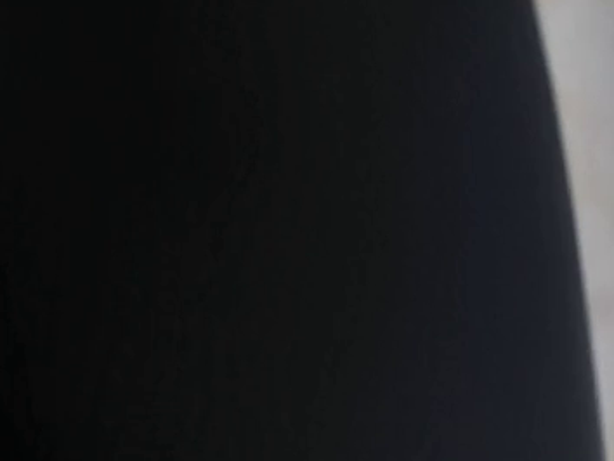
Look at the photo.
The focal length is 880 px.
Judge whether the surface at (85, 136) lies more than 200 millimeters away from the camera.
Nope.
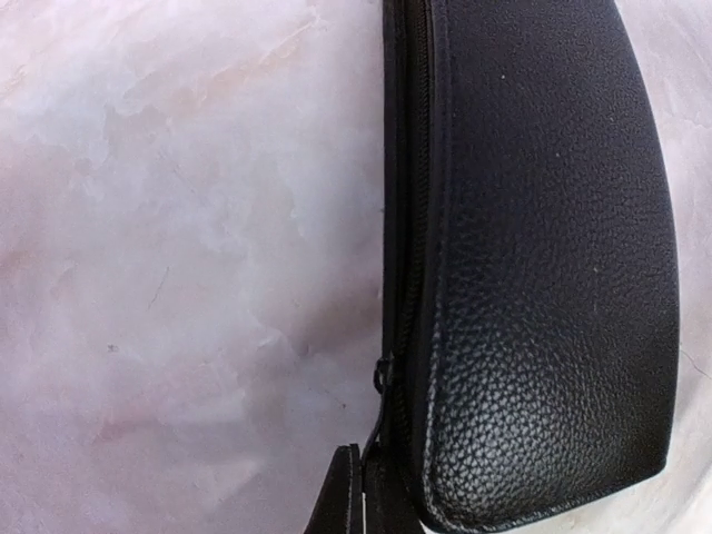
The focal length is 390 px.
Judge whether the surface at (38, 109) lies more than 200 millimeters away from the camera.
Nope.
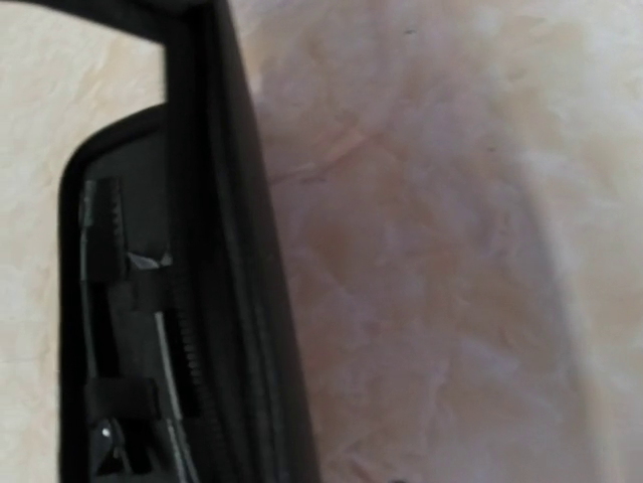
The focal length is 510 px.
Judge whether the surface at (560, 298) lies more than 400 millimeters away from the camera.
Nope.
